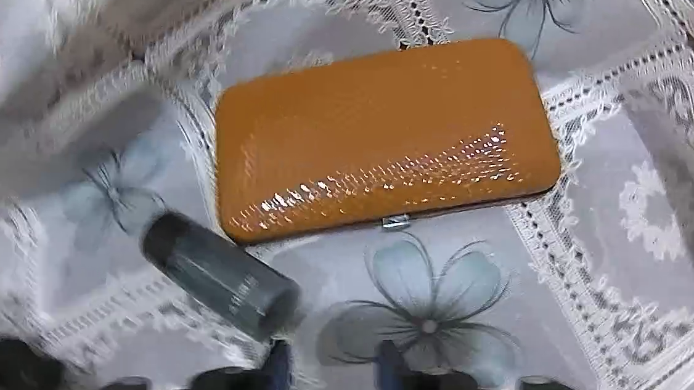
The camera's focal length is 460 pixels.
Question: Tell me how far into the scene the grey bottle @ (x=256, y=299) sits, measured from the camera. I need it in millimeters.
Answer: I'd say 168 millimeters.

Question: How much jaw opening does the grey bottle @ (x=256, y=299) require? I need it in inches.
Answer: Close to 1.1 inches.

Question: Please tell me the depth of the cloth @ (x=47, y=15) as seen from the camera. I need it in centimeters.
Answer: The camera is 13.0 centimeters from the cloth @ (x=47, y=15).

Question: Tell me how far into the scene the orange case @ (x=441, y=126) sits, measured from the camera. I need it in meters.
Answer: That's 0.178 meters.

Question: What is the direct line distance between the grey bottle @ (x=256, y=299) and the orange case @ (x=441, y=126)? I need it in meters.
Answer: Roughly 0.099 meters in a straight line.

